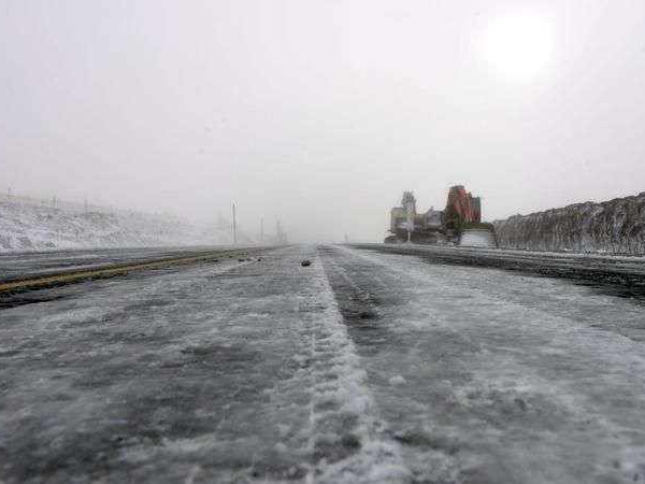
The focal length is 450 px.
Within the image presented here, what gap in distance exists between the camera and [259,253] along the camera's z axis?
14.1 m

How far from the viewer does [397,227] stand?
134ft

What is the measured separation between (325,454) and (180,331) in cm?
152

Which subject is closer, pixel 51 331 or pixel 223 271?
pixel 51 331

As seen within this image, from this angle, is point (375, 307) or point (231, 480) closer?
point (231, 480)

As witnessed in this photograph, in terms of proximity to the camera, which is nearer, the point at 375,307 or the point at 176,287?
the point at 375,307

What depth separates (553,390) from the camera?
130cm

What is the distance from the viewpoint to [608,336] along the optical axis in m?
1.99

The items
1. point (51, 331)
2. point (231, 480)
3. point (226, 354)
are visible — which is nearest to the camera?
point (231, 480)

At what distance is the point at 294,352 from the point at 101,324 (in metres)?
1.29

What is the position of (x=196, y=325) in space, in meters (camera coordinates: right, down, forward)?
(-0.66, 0.44, 2.45)

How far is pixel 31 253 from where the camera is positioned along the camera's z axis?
16.3 meters

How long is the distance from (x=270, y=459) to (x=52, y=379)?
3.21 feet

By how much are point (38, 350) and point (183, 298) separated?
159cm

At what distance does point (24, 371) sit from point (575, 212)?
836 inches

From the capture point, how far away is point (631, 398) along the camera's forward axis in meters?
1.22

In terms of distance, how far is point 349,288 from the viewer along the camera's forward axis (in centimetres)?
409

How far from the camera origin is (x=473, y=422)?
109cm

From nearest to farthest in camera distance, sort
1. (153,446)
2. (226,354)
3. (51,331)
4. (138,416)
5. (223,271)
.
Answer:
(153,446) < (138,416) < (226,354) < (51,331) < (223,271)

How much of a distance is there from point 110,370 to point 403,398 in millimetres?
1026

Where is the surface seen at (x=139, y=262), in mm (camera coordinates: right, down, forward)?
(-3465, 401, 8876)

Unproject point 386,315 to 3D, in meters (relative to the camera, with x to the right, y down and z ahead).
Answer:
(0.38, 0.43, 2.66)

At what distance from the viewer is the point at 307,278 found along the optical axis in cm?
518
